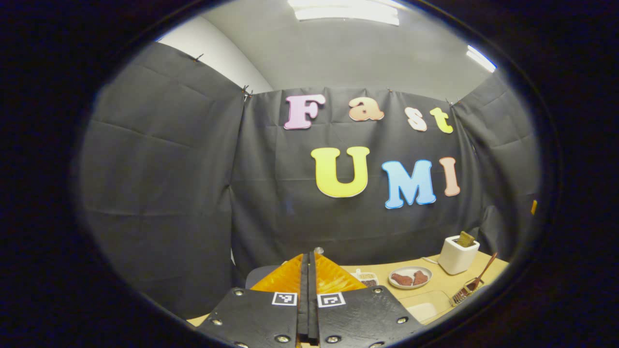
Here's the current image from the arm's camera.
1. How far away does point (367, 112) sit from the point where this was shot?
0.945 meters
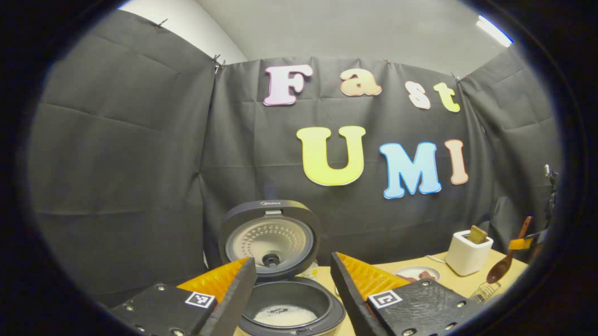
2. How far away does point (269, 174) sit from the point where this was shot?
0.872 meters
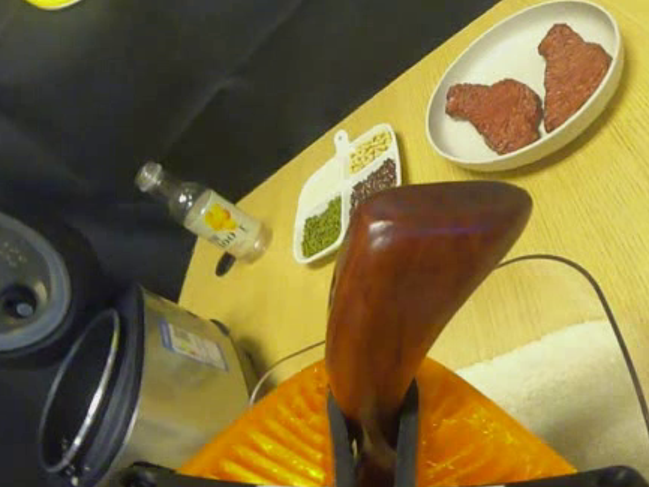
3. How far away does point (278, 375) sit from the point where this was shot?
0.462 meters
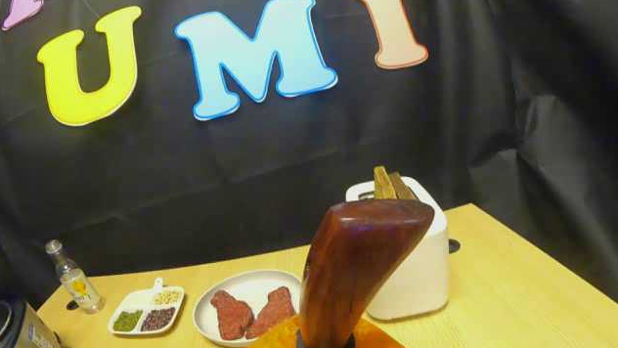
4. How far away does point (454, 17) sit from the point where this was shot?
0.713 meters
